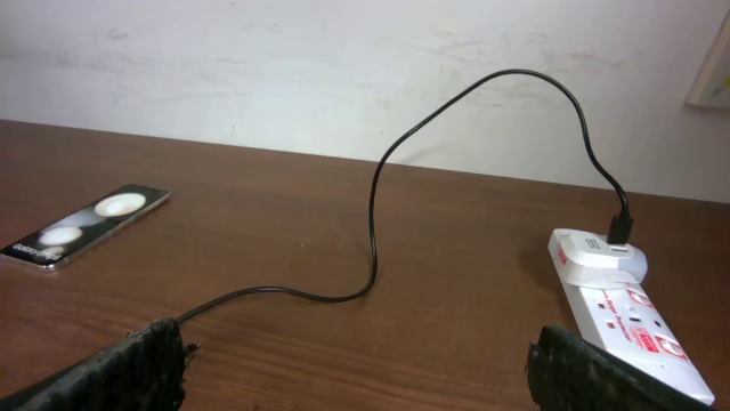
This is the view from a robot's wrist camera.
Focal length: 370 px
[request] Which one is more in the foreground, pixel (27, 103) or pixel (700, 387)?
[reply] Pixel (700, 387)
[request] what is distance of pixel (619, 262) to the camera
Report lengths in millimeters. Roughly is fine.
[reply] 322 mm
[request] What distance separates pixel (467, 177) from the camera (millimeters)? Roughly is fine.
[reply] 594 mm
